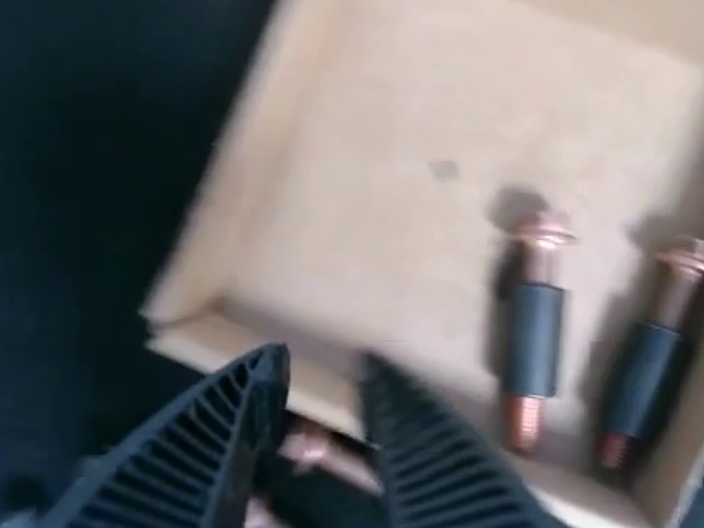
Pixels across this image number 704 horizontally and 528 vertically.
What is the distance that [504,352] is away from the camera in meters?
0.21

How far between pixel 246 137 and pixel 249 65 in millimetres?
46

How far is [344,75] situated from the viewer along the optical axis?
222mm

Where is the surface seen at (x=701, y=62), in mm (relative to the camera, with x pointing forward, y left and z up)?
(204, -107, 62)

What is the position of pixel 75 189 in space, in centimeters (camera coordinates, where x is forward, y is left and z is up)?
(23.9, 10.5, 2.8)

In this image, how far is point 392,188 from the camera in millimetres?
219

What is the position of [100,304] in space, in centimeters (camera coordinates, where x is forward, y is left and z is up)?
(23.6, 9.4, -1.5)

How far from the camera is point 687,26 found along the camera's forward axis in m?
0.19

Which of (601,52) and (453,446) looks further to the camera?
(601,52)

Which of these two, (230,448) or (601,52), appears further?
(601,52)

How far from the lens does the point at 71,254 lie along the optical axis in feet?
0.78

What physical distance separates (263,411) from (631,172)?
5.96 inches

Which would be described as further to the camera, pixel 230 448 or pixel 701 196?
pixel 701 196

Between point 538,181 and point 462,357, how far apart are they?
0.06m

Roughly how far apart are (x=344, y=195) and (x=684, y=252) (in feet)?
0.35

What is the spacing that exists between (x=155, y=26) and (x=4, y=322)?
0.13m

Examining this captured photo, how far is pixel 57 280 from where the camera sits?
23.9 centimetres

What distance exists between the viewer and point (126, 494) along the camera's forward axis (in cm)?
8.5

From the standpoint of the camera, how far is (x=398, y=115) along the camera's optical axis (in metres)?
0.22

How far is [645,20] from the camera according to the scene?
0.637ft

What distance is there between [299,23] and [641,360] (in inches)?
5.84
